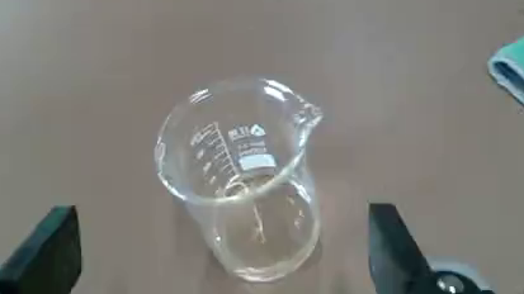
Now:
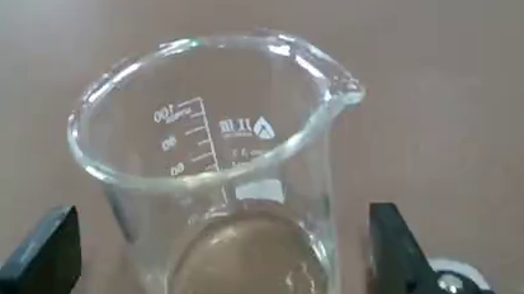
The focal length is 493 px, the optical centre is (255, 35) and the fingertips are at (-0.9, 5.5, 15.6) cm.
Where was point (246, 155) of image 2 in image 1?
[247, 146]
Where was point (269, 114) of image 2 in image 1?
[260, 123]
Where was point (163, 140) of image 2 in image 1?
[197, 153]
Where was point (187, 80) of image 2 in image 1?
[208, 115]
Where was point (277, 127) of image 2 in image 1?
[266, 129]
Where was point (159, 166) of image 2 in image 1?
[197, 169]
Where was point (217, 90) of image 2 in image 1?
[225, 115]
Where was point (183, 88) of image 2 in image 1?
[206, 120]
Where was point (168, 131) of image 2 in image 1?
[199, 147]
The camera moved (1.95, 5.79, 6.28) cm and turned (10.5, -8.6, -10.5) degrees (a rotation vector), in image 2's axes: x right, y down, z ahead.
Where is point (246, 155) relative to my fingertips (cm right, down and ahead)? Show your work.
Same point in image 1: (247, 146)
Lens distortion: small
Without the rotation = (247, 146) rotated by (-10.5, 8.6, 10.5) degrees = (293, 250)
Parallax in y = 250 − 155 = 95 px
Pixels from centre = 250 − 35 = 215 px
Depth = (focal length × move down − pixels from centre × move ahead) ÷ parallax = (493 × 5.79 − 215 × 6.28) ÷ 95 = (2854.47 − 1350.2) ÷ 95 = 1504.27 ÷ 95 = 15.8 cm
Right of the camera = (x − centre x) × depth ÷ focal length = (246 − 255) × 15.8 ÷ 493 = -0.3 cm
Down from the camera = (y − centre y) × depth ÷ focal length = (155 − 35) × 15.8 ÷ 493 = 3.8 cm
From the fingertips = (right, down, depth) − fingertips = (-0.3, 3.8, 15.8) − (-0.9, 5.5, 15.6) = (0.6, -1.7, 0.2) cm
Would the fingertips close on that exact spot? maybe
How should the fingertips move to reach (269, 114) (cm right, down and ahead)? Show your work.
Same point in image 1: (260, 123)
Lens distortion: small
Without the rotation = (260, 123) rotated by (-10.5, 8.6, 10.5) degrees = (311, 228)
Parallax in y = 228 − 114 = 114 px
Pixels from centre = 228 − 35 = 193 px
Depth = (focal length × move down − pixels from centre × move ahead) ÷ parallax = (493 × 5.79 − 193 × 6.28) ÷ 114 = (2854.47 − 1212.04) ÷ 114 = 1642.43 ÷ 114 = 14.4 cm
Right of the camera = (x − centre x) × depth ÷ focal length = (269 − 255) × 14.4 ÷ 493 = 0.4 cm
Down from the camera = (y − centre y) × depth ÷ focal length = (114 − 35) × 14.4 ÷ 493 = 2.3 cm
From the fingertips = (right, down, depth) − fingertips = (0.4, 2.3, 14.4) − (-0.9, 5.5, 15.6) = (1.3, -3.2, -1.2) cm
Would the fingertips close on that exact spot? no
